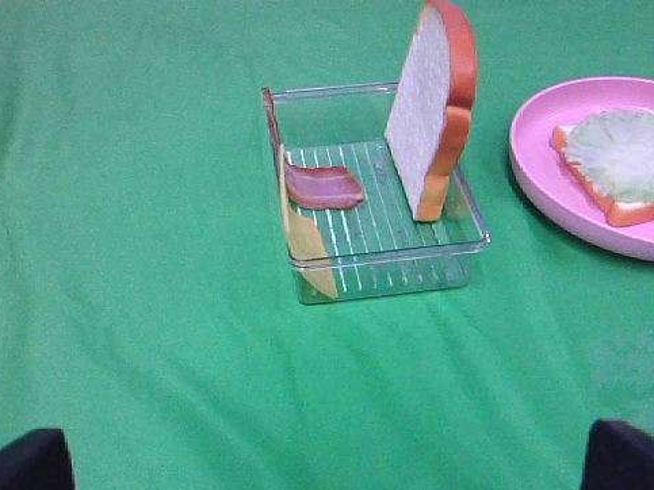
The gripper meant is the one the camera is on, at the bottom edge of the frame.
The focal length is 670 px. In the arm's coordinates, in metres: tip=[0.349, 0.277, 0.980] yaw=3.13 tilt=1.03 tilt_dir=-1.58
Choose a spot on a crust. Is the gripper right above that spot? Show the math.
Crust: pixel (622, 215)
Where the gripper would land: below the image
Gap right in the image ≈ 0.220 m
Gap up in the image ≈ 0.304 m
Image right, in the arm's axes = (cos(yaw), sin(yaw)) = (cos(3.13), sin(3.13)) = (-1.000, 0.012)
Image up, in the arm's axes = (-sin(yaw), cos(yaw)) = (-0.012, -1.000)
Move = gap right * image right + gap up * image up = 0.220 * (-1.000, 0.012) + 0.304 * (-0.012, -1.000) = (-0.224, -0.301) m
Goal = tip + move = (0.349, 0.277) + (-0.224, -0.301) = (0.125, -0.024) m
Distance to move = sqrt((-0.224)^2 + (-0.301)^2) = 0.375 m
Lined up (within 0.02 m)? 0.375 >= 0.02, so no
